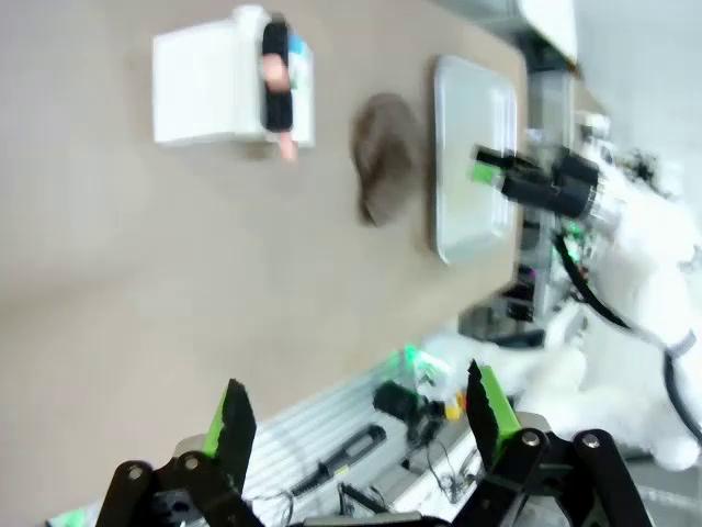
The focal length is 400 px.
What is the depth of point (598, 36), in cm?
288.2
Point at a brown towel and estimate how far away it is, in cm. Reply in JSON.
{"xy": [388, 142], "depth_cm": 53.2}
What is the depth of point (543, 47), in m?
3.055
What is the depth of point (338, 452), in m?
0.843
